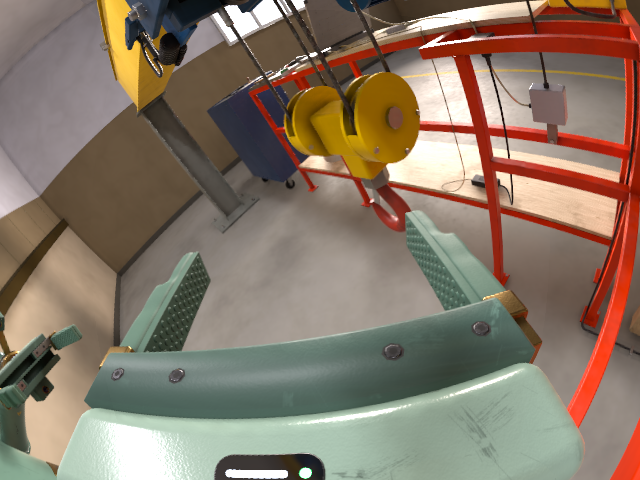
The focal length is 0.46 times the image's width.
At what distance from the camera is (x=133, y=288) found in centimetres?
294.4

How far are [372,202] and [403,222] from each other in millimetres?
96

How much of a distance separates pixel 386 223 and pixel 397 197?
10.0 cm

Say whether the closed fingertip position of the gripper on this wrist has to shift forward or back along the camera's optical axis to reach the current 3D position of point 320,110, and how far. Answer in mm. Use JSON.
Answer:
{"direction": "forward", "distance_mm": 381}

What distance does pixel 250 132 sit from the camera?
2.139m

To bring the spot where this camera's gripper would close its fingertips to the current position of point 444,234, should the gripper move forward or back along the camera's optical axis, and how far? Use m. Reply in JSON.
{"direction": "back", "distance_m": 0.035}

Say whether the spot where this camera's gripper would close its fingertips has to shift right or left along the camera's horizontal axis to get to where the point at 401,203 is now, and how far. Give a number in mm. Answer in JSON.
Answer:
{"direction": "right", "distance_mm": 179}

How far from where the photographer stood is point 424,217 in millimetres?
135

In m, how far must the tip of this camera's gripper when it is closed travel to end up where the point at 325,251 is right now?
1.589

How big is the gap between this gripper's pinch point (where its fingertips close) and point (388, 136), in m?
0.345

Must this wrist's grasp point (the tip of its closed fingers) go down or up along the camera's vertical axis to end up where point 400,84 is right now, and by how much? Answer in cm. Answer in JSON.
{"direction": "up", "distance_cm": 25.6}

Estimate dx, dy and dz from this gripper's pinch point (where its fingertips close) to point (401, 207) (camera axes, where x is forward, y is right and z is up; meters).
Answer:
(0.439, 0.179, 0.072)

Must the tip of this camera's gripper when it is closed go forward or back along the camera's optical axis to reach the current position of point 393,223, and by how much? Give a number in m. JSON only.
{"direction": "forward", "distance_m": 0.508}

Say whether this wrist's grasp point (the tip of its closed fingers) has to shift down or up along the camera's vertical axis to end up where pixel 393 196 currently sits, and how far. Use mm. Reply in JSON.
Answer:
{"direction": "up", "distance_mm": 95}

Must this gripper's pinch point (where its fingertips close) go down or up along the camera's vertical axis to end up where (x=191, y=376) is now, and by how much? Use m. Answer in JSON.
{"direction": "down", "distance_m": 0.027}

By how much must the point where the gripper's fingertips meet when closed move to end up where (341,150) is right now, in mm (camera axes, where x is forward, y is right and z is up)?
(390, 51, 176)

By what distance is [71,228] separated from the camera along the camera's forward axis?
293.1cm

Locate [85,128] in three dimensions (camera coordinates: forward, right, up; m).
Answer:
(2.717, -3.017, 1.435)

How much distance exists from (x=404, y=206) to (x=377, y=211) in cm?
9.6

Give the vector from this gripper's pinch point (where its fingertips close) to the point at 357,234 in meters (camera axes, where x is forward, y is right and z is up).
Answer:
(1.554, 0.230, 0.037)
